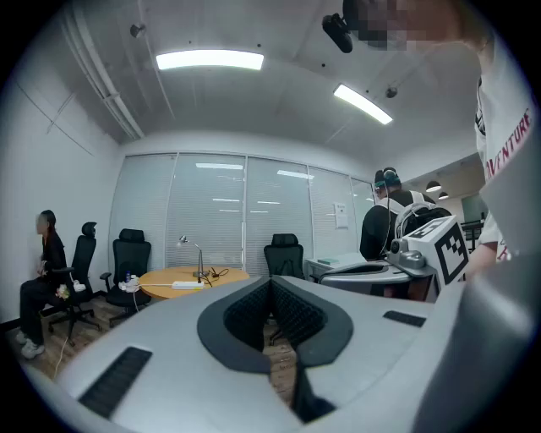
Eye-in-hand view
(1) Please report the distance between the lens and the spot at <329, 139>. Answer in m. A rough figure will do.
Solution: Approx. 2.40 metres
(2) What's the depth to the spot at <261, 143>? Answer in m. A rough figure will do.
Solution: Approx. 2.03 metres
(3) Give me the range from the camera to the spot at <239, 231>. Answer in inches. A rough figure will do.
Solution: Approx. 67 inches
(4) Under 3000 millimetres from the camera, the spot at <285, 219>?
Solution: Yes
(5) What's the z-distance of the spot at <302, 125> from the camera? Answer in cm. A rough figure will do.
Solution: Approx. 232 centimetres
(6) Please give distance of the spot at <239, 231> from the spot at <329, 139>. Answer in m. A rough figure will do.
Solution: Approx. 2.63 metres
